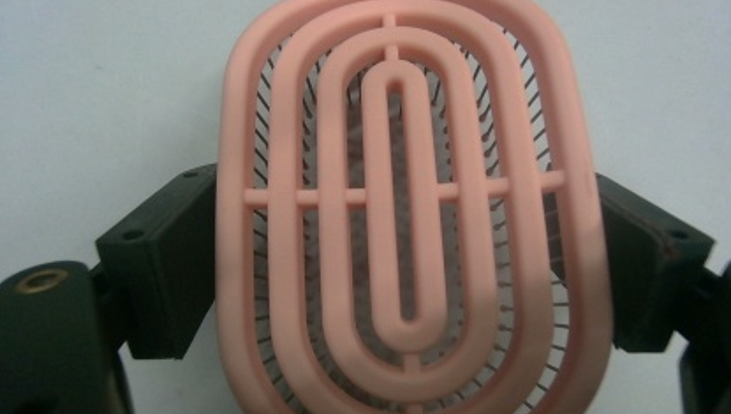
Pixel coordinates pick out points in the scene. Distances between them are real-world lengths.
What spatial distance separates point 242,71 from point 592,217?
74mm

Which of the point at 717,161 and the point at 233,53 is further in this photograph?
the point at 717,161

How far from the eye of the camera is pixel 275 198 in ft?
0.240

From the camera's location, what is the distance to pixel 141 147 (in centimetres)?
11.1

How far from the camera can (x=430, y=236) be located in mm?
70

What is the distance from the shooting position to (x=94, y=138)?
11.1cm

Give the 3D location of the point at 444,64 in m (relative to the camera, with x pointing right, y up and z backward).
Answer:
(0.016, 0.029, -0.076)

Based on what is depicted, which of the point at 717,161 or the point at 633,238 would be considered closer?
the point at 633,238

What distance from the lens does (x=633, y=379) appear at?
0.342 ft

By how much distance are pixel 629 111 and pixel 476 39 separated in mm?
76

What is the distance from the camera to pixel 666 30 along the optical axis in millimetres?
128

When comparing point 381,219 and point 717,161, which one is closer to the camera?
point 381,219

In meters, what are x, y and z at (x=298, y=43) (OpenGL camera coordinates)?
(-0.014, 0.034, -0.079)

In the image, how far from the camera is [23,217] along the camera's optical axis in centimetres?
10.5

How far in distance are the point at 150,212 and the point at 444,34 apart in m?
0.070

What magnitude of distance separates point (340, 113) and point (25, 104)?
10.2 cm

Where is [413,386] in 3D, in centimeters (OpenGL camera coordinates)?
(0.8, -3.2, -6.8)

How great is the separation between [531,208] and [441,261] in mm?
19

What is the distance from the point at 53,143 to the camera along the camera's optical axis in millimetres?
110

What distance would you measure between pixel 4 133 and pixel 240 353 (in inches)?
3.99

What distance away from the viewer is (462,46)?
0.081m
